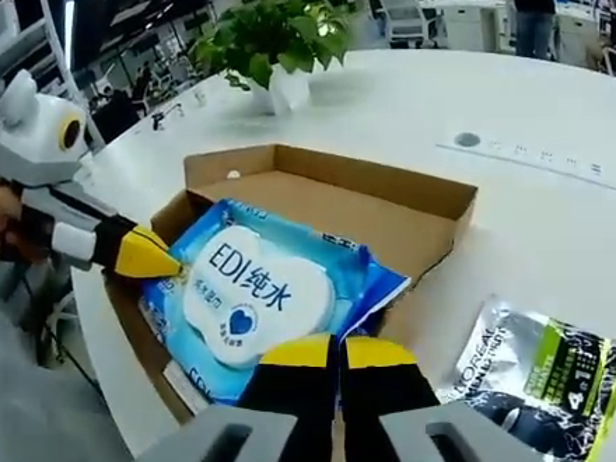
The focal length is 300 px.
Point column 303, row 345 is it farther from camera than point column 108, row 275? Answer yes or no.
Answer: no
The crinkled silver pouch at column 546, row 378 is how far from the camera? Round it.
Answer: around 0.15 m
Does point column 500, row 135 appear deeper in the image than point column 154, row 402? Answer yes or no.
Answer: yes
Let me check the distance from the crinkled silver pouch at column 546, row 378 to point column 500, row 135. Round it.
Answer: around 0.37 m
Estimate depth: point column 301, row 193. Round it.
Answer: around 0.34 m
Point column 147, row 423 vs point column 101, row 170: is the first one farther from the camera? Answer yes or no.
Answer: no
